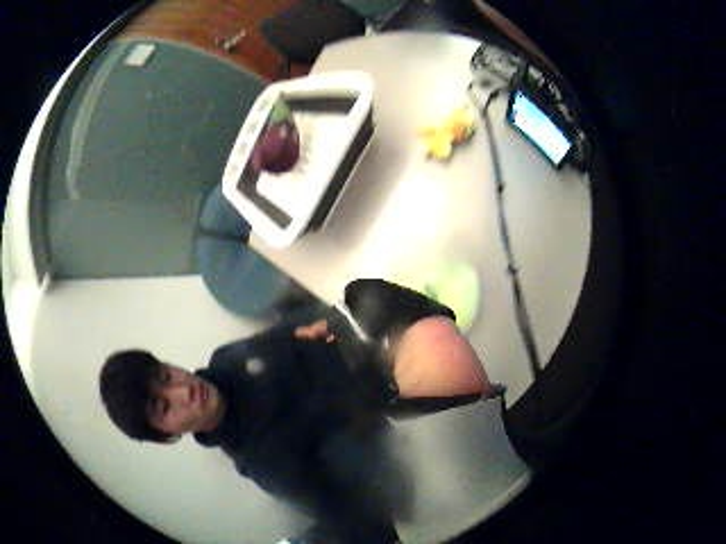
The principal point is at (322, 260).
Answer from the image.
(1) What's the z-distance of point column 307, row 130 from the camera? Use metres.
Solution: 0.35
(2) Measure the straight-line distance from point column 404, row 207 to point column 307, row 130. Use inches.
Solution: 11
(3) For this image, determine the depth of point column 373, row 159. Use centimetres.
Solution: 31
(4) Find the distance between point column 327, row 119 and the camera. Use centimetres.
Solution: 32
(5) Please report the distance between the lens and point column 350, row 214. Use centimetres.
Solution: 34
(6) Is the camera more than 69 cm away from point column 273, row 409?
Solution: No.
